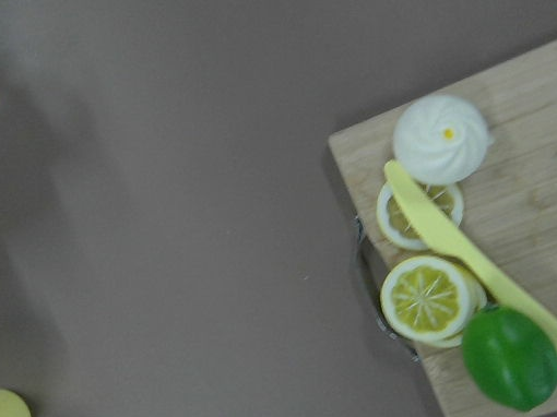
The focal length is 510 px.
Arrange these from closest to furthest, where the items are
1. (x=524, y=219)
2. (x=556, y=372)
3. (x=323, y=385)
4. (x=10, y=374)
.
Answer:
(x=556, y=372)
(x=524, y=219)
(x=323, y=385)
(x=10, y=374)

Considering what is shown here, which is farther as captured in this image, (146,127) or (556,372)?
(146,127)

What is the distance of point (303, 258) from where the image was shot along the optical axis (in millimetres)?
391

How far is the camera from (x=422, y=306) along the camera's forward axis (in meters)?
0.35

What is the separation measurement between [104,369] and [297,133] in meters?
0.25

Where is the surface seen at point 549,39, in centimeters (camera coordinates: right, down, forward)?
(18.7, -11.6, 36.4)

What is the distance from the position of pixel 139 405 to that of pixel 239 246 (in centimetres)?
16.0

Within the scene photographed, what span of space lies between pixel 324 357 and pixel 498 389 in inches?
4.87

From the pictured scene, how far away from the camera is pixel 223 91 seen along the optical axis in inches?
15.65

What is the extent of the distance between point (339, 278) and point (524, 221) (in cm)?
13.4

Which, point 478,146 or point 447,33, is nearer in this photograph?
point 478,146

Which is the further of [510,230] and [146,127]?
[146,127]

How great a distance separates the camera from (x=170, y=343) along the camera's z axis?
0.41 m

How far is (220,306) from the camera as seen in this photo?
401mm

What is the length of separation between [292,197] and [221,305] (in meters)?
0.10

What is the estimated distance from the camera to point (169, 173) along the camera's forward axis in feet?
1.33

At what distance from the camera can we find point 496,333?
31.7 cm

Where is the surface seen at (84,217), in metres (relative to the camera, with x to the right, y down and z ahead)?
(-0.161, 0.008, 0.415)

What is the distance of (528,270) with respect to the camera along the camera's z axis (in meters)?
0.35

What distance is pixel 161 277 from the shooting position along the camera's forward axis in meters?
0.41

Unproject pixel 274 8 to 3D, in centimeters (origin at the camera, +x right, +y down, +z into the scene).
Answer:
(-0.3, -15.1, 39.1)

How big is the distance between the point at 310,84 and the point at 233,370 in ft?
0.76

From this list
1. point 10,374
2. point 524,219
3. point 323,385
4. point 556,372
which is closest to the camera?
point 556,372
